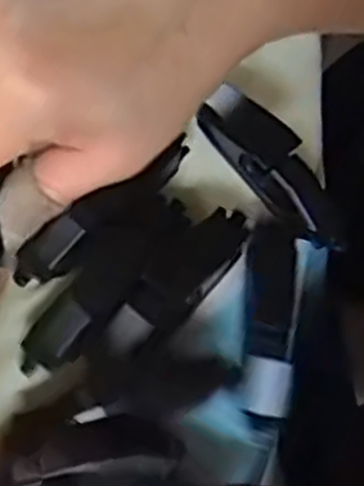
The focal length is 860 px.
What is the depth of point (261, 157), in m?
0.315
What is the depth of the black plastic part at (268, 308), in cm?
30.7
